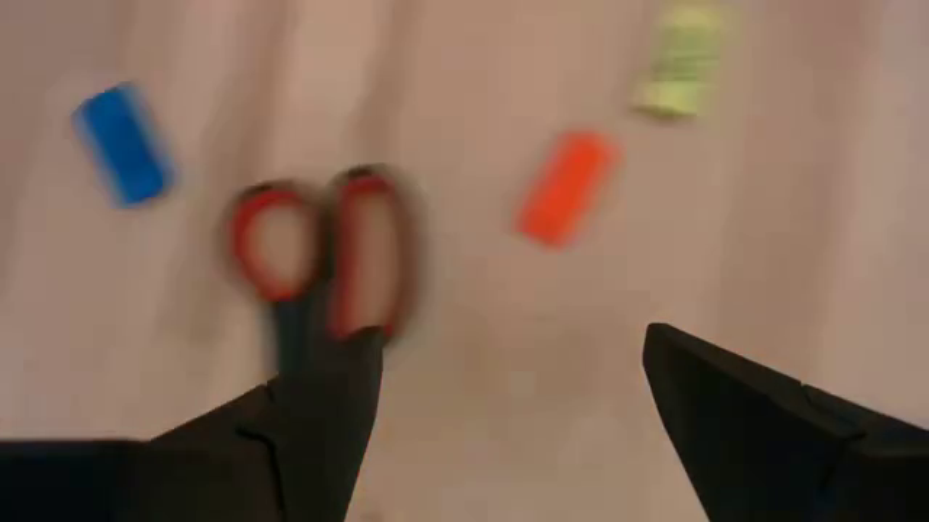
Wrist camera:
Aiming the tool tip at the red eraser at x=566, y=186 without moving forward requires 29 mm to the right and 19 mm up.
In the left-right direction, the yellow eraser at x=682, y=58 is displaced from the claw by 78 mm to the right.
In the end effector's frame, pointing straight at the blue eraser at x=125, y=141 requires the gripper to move up.
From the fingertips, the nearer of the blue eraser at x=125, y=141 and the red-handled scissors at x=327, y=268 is the red-handled scissors.
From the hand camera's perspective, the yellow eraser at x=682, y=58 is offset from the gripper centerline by 67 mm up.
